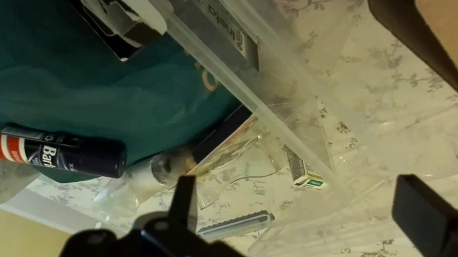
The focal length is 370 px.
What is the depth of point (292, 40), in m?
0.548
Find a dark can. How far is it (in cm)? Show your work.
Location: (60, 150)
Edges: (56, 168), (61, 132)
Apparent size = sqrt((61 - 56)^2 + (168 - 132)^2) = 36 px
Real size ≈ 3.6 cm
Depth = focal length * real size / apparent size = 370 * 3.6 / 36 = 37.0 cm
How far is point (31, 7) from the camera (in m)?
0.279
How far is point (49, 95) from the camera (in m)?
0.290
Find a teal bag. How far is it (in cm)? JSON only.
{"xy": [6, 51], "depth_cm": 27.0}
